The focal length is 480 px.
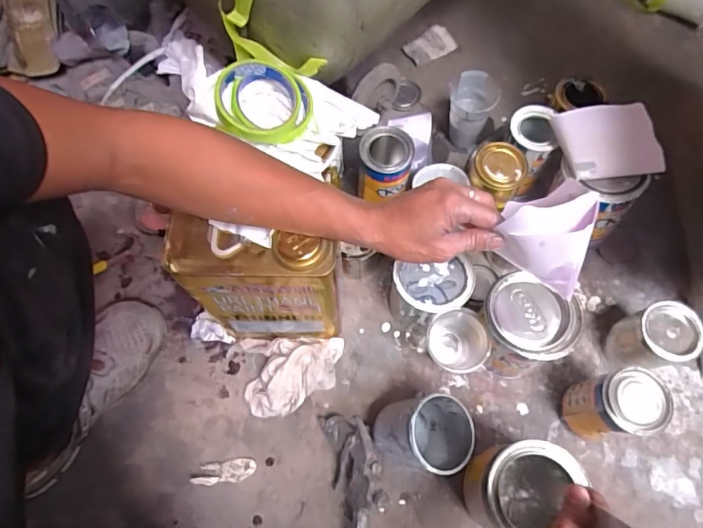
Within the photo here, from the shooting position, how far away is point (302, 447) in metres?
0.645

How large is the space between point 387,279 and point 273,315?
0.217 metres

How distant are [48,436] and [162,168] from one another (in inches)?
14.04

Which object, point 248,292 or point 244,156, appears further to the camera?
point 248,292

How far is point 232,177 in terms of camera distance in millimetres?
409

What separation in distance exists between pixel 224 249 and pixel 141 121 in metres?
0.143

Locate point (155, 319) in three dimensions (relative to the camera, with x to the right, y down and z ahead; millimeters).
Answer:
(-273, 78, 675)

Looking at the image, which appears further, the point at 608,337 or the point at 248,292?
the point at 608,337

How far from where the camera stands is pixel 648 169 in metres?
0.599

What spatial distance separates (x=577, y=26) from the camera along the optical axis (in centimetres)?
87.4

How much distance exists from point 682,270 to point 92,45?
984 mm

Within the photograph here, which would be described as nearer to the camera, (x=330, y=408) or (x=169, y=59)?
(x=330, y=408)

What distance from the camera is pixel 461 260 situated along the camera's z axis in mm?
625

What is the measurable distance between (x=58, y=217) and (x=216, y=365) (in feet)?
1.169

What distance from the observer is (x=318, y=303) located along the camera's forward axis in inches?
21.28

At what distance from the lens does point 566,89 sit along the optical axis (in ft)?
2.318

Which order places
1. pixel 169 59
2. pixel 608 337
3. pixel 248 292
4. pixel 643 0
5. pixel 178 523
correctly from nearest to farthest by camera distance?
pixel 248 292 → pixel 178 523 → pixel 608 337 → pixel 169 59 → pixel 643 0

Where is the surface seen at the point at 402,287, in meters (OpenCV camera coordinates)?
(0.064, 0.030, 0.605)

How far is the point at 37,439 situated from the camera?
20.22 inches

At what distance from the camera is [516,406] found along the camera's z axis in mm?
658

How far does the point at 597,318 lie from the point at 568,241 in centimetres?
35.1

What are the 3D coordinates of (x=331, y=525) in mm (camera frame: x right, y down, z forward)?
(-25, 326, 605)

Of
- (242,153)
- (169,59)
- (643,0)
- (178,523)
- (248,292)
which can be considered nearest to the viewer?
(242,153)
